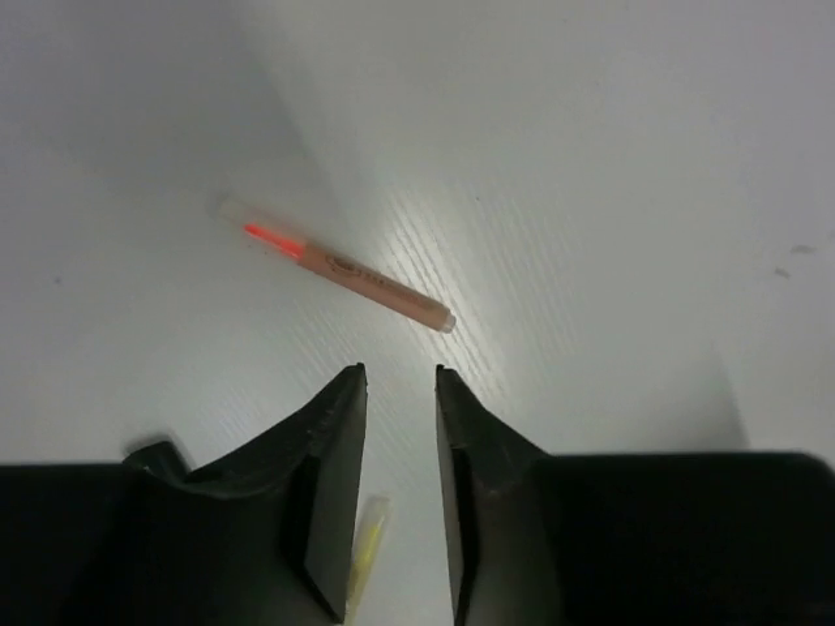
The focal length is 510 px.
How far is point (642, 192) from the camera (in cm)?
25.9
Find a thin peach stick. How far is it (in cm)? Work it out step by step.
Position in the image: (339, 268)
Edge pixels: (220, 203), (453, 329)
Size in the image = sqrt((453 - 220)^2 + (329 - 203)^2) = 265 px
Real size ≈ 12.3 cm
Distance = focal length * real size / size in the image = 510 * 12.3 / 265 = 23.7 cm
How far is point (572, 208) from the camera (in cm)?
25.4
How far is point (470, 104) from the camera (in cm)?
22.8
